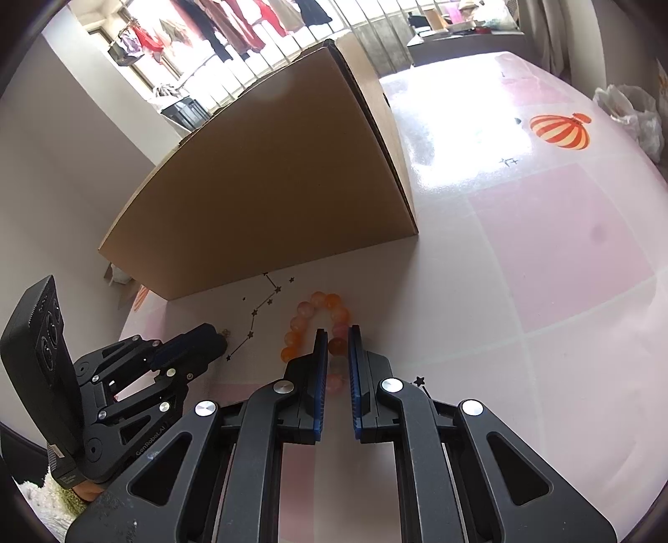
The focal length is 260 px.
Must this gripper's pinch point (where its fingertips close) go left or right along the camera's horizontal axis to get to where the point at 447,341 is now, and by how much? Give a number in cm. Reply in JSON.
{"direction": "right", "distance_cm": 4.6}

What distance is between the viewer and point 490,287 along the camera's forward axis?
10.8 cm

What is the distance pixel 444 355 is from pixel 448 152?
0.498 ft

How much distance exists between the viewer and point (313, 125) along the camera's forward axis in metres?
0.090

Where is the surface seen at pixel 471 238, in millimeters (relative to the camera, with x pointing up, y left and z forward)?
(19, -70, 126)

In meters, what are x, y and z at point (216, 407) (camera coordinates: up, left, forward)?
(-0.041, 0.038, 0.064)

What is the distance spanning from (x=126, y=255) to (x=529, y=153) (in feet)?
1.146

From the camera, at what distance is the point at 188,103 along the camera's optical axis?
110.7 centimetres

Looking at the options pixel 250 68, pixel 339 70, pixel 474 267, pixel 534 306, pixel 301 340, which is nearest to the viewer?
pixel 339 70

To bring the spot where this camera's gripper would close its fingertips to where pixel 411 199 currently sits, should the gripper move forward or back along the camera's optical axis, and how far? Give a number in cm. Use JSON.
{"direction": "forward", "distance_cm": 2.8}

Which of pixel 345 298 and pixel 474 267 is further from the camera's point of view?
pixel 345 298

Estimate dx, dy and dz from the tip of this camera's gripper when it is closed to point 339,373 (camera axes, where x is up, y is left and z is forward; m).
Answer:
(-0.012, 0.002, -0.010)

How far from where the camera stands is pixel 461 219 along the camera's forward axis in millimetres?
136

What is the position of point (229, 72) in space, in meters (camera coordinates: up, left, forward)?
(1.652, 0.912, 1.466)

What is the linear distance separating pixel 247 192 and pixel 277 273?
0.076 m

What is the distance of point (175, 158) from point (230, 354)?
0.133m

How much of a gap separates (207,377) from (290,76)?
0.641 ft

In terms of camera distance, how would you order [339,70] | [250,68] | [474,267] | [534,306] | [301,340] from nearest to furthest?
[339,70]
[534,306]
[474,267]
[301,340]
[250,68]

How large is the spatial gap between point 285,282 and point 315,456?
11.4cm

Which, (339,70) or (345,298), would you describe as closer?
(339,70)

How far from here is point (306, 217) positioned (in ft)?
0.453

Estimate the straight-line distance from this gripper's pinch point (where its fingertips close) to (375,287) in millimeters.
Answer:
36

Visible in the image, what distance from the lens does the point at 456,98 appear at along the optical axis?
21.3 centimetres

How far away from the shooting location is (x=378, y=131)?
9.4 centimetres

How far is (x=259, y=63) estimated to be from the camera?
1454 millimetres

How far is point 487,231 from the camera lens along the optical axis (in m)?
0.123
